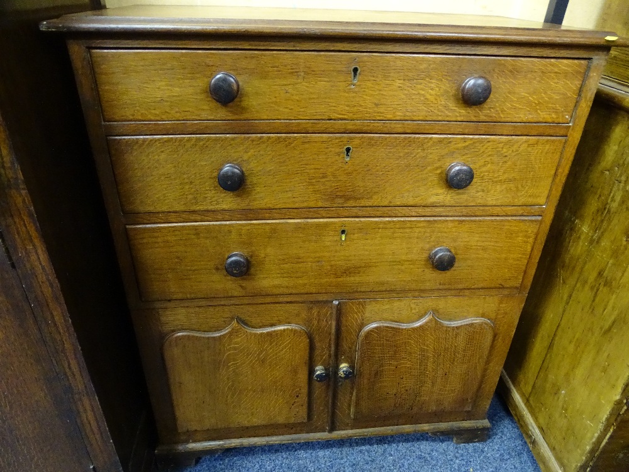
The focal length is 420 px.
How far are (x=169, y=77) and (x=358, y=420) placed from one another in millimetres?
882

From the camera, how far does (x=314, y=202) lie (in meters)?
0.76

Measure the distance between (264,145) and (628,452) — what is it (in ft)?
3.31

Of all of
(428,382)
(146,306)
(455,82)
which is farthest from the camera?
(428,382)

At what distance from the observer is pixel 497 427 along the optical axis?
47.3 inches

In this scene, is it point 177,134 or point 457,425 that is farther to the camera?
point 457,425

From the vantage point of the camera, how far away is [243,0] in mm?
1061

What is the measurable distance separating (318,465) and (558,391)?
62 cm

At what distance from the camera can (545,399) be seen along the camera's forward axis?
108cm

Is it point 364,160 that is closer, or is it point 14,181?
point 14,181

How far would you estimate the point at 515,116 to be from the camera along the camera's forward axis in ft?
2.38

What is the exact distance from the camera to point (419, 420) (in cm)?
109

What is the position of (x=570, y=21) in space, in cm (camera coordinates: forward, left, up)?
(107, -64, 54)

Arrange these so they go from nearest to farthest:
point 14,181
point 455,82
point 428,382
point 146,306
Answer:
point 14,181 → point 455,82 → point 146,306 → point 428,382

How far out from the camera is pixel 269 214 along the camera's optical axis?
2.51 feet

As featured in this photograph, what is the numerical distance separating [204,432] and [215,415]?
0.08 m

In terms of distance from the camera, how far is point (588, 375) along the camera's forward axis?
0.93 metres

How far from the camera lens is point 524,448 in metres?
1.15

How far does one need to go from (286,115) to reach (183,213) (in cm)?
25

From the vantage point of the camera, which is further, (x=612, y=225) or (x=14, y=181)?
(x=612, y=225)

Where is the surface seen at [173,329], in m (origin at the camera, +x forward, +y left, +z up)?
(0.87, 0.29, -0.19)

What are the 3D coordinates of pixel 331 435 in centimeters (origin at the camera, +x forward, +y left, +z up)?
(108, -4, -51)

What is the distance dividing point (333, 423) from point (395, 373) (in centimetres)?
22
